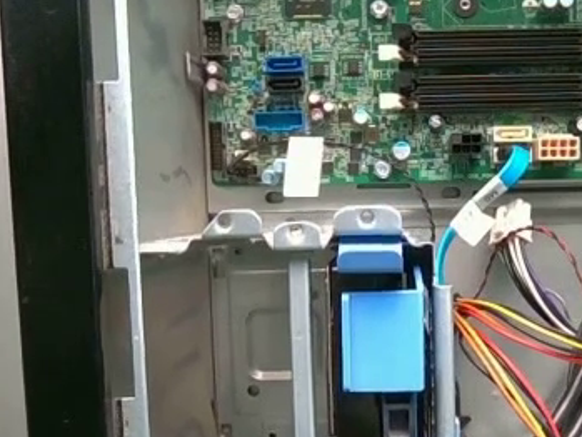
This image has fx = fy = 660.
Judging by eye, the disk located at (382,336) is 0.167 m from the camera.
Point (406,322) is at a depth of 0.166 m.
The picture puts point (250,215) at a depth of 0.169 m.
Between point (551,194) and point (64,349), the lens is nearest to point (64,349).
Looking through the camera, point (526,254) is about 0.289 m away.
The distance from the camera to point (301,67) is 0.304 m.
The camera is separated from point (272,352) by 0.329 m.
